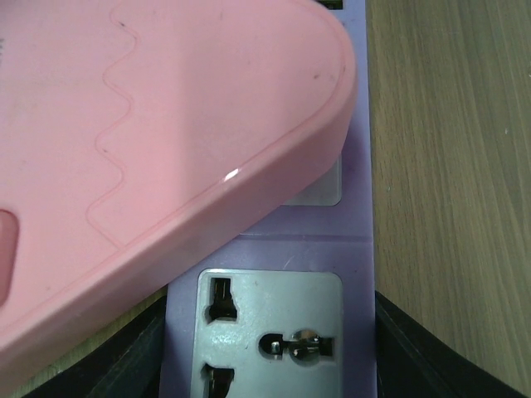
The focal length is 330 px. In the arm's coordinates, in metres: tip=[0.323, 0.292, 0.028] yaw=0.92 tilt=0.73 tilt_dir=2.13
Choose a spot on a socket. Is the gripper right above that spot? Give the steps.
Socket: pixel (279, 348)
Going straight down, the gripper lands at: (268, 311)
Offset right in the image ≈ -0.004 m
Offset up in the image ≈ -0.006 m
Image right, in the arm's axes = (cos(yaw), sin(yaw)) = (cos(0.92), sin(0.92)) = (0.606, 0.796)
Image up, in the arm's axes = (-sin(yaw), cos(yaw)) = (-0.796, 0.606)
Move = offset right × image right + offset up × image up = -0.004 × (0.606, 0.796) + (-0.006) × (-0.796, 0.606) = (0.002, -0.007) m
Goal = tip + move = (0.323, 0.292) + (0.002, -0.007) = (0.325, 0.285) m
Length of the move = √(0.002² + (-0.007)²) = 0.007 m
Lined up (within 0.02 m)? 0.007 < 0.02, so yes
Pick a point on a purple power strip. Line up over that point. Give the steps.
Purple power strip: pixel (299, 238)
Going straight down, the gripper lands at: (268, 311)
Offset right in the image ≈ 0.000 m
Offset up in the image ≈ 0.019 m
Image right, in the arm's axes = (cos(yaw), sin(yaw)) = (cos(0.92), sin(0.92)) = (0.606, 0.796)
Image up, in the arm's axes = (-sin(yaw), cos(yaw)) = (-0.796, 0.606)
Move = offset right × image right + offset up × image up = 0.000 × (0.606, 0.796) + 0.019 × (-0.796, 0.606) = (-0.015, 0.012) m
Goal = tip + move = (0.323, 0.292) + (-0.015, 0.012) = (0.308, 0.304) m
Length of the move = √((-0.015)² + 0.012²) = 0.019 m
Lined up before the move (within 0.02 m)? 0.019 < 0.02, so yes
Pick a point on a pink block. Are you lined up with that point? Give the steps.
Pink block: pixel (163, 122)
Going straight down, the gripper lands at: (268, 311)
Offset right in the image ≈ -0.032 m
Offset up in the image ≈ 0.035 m
Image right, in the arm's axes = (cos(yaw), sin(yaw)) = (cos(0.92), sin(0.92)) = (0.606, 0.796)
Image up, in the arm's axes = (-sin(yaw), cos(yaw)) = (-0.796, 0.606)
Move = offset right × image right + offset up × image up = -0.032 × (0.606, 0.796) + 0.035 × (-0.796, 0.606) = (-0.047, -0.004) m
Goal = tip + move = (0.323, 0.292) + (-0.047, -0.004) = (0.276, 0.288) m
Length of the move = √((-0.047)² + (-0.004)²) = 0.047 m
Lined up (within 0.02 m)? 0.047 ≥ 0.02, so no
